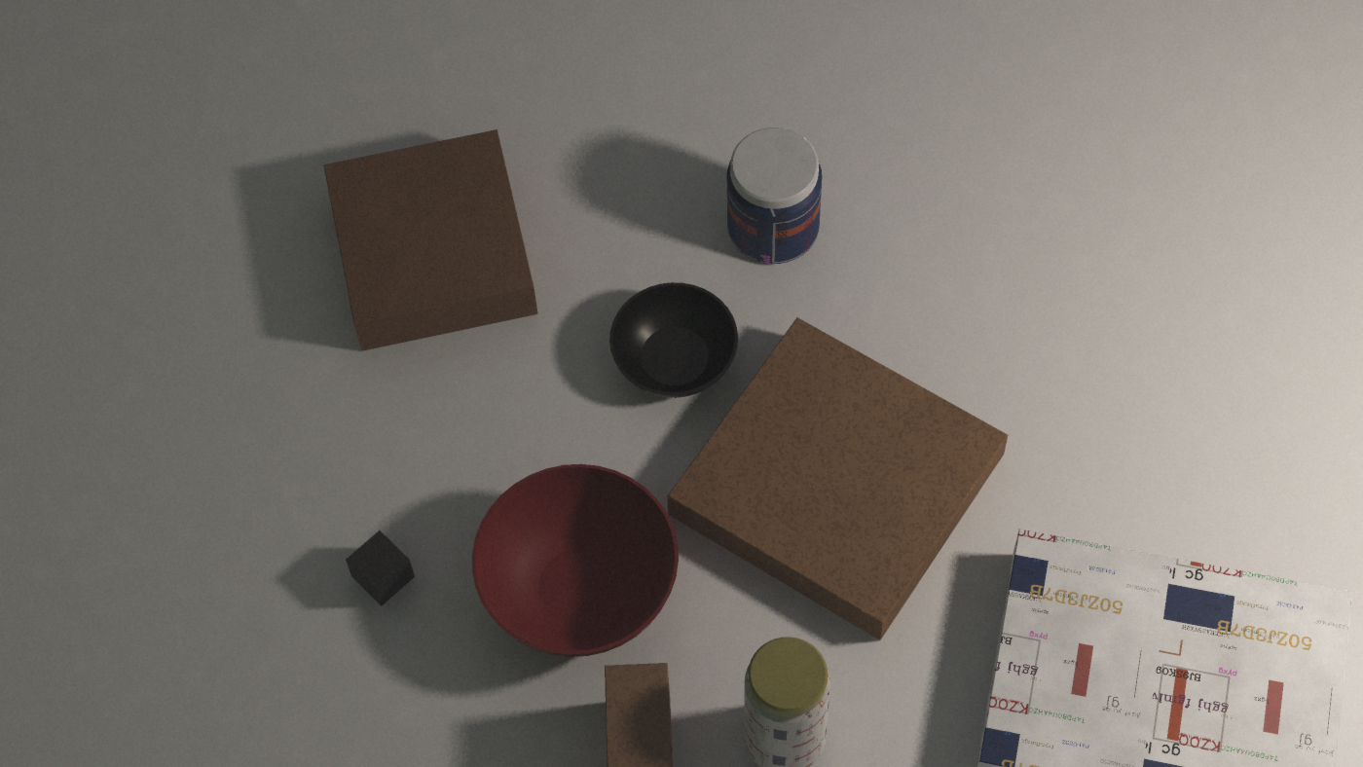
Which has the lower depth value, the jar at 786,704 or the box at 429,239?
The jar
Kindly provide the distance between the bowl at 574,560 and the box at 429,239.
Around 1.1 ft
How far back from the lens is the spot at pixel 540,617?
Around 6.7 ft
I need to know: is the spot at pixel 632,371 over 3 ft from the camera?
Yes
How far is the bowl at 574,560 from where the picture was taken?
Around 6.8 ft
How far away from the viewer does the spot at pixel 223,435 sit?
Around 7.0 ft
